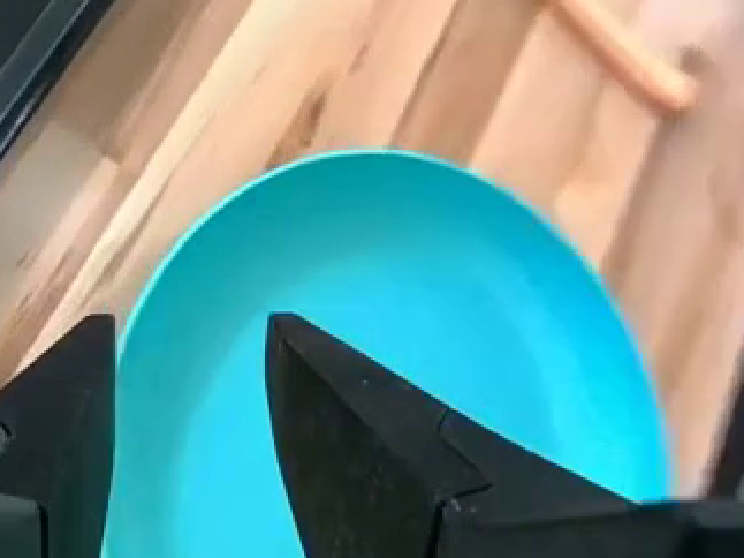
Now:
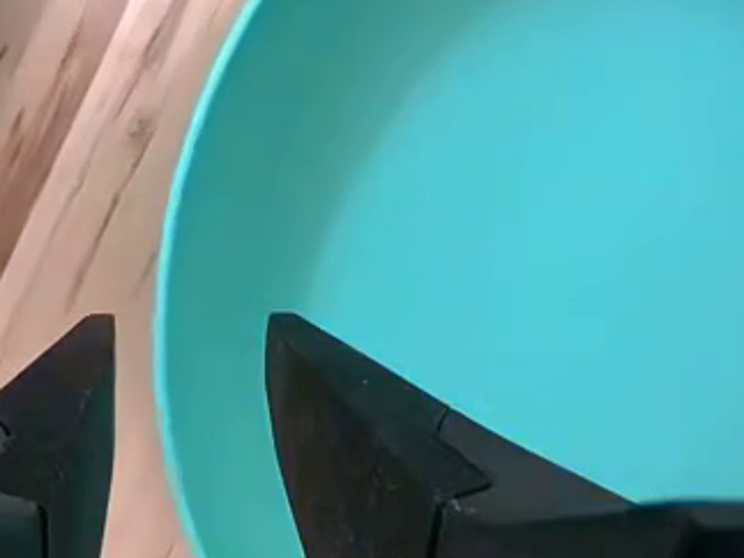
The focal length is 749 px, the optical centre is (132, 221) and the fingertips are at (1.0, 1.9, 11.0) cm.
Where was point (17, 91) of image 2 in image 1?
[26, 283]
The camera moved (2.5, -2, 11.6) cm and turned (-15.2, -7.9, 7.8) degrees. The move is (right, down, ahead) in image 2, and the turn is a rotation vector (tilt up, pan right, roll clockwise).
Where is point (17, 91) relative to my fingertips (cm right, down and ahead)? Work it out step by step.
In image 1: (26, 283)
Lens distortion: small
With the camera's turn undone = (26, 283) rotated by (15.2, 7.9, -7.8) degrees = (125, 90)
Disparity in x = 125 - 17 = 108 px
Pixels from centre = 125 - 132 = -7 px
Depth = (focal length * move right - pixels from centre * move ahead) / disparity = (749 * 2.5 - (-7) * 11.6) / 108 = (1872.5 - (-81.2)) / 108 = 1953.7 / 108 = 18.1 cm
Right of the camera = (x - centre x) * depth / focal length = (17 - 132) * 18.1 / 749 = -2.8 cm
Down from the camera = (y - centre y) * depth / focal length = (91 - 221) * 18.1 / 749 = -3.1 cm
From the fingertips = (right, down, depth) - fingertips = (-2.8, -3.1, 18.1) - (1.0, 1.9, 11.0) = (-3.8, -5.0, 7.1) cm
Between the fingers? no
